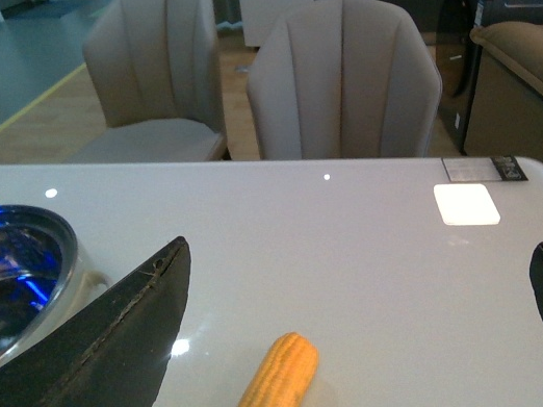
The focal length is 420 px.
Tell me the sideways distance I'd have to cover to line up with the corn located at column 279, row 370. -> Left: 51 millimeters.
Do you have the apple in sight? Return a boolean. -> False
